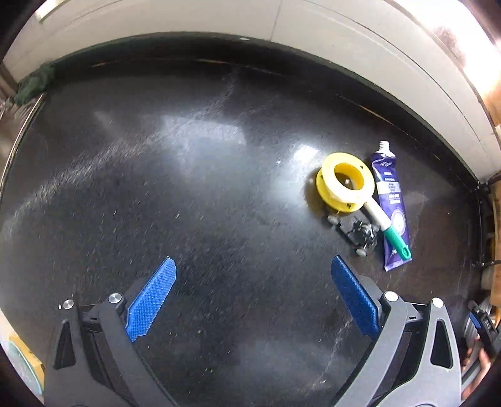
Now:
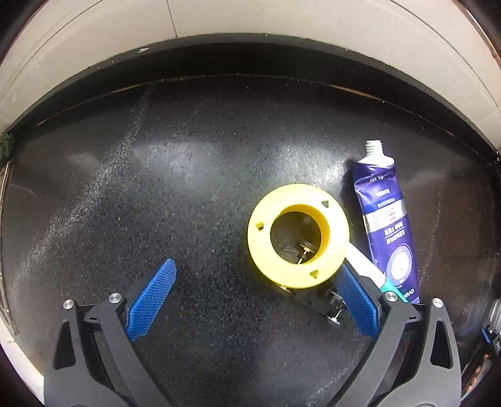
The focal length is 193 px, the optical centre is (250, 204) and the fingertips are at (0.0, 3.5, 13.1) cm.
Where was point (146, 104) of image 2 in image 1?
[234, 82]
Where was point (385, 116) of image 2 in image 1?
[391, 136]
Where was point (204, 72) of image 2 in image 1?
[281, 72]
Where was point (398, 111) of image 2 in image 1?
[400, 133]
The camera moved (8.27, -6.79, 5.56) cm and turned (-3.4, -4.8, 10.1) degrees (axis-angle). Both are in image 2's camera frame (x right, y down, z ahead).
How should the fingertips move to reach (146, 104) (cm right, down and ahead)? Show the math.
In image 1: (234, 82)
Lens distortion: too large to triangulate
Depth by eye ~ 15.8 cm
Right of the camera ~ -10.8 cm
Down from the camera ~ -10.2 cm
Offset = (right, down, depth) - fingertips = (-10.8, -10.2, 15.8) - (0.0, 3.5, 13.1) = (-10.8, -13.7, 2.7) cm
Between the fingers? no
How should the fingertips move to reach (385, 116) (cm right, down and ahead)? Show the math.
In image 1: (391, 136)
Lens distortion: too large to triangulate
Depth by eye ~ 16.5 cm
Right of the camera ~ 15.5 cm
Down from the camera ~ -10.0 cm
Offset = (right, down, depth) - fingertips = (15.5, -10.0, 16.5) - (0.0, 3.5, 13.1) = (15.5, -13.5, 3.4) cm
Between the fingers? no
